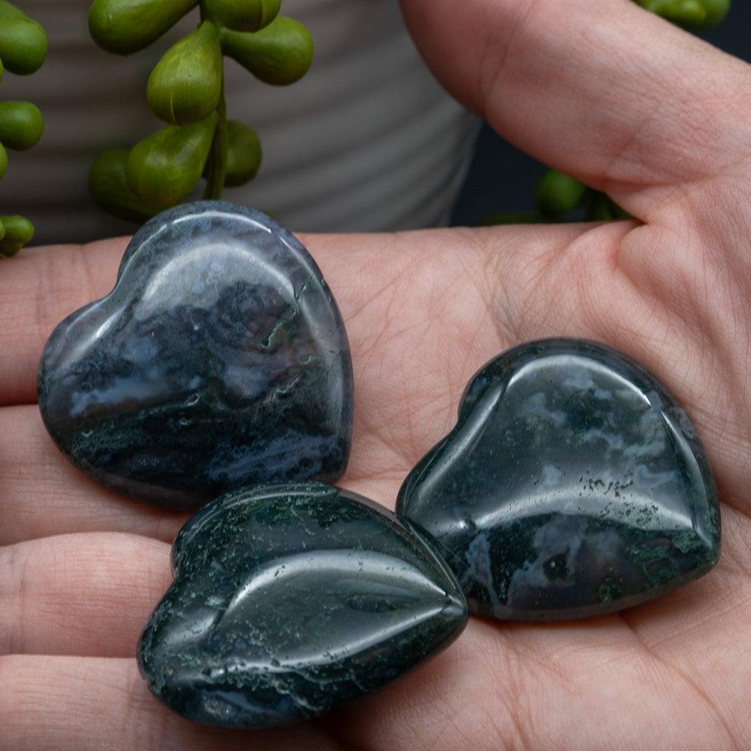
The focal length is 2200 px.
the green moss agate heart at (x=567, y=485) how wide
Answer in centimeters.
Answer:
about 3.6 centimeters
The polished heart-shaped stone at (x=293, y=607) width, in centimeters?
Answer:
about 3.5 centimeters
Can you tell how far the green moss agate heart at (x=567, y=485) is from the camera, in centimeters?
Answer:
about 25.6 centimeters
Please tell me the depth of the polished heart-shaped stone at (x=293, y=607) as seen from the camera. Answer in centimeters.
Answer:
about 24.1 centimeters
